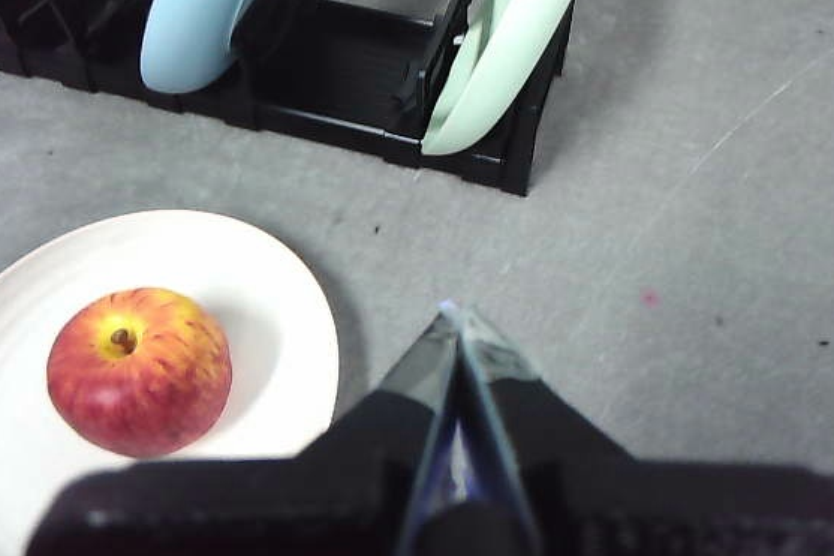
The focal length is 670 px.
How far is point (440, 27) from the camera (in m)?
0.387
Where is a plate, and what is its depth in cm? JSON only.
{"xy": [270, 321], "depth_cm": 35.2}
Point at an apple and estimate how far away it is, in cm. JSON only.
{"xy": [138, 369], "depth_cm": 27.3}
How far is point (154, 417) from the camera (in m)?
0.274
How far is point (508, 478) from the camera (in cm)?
8.0
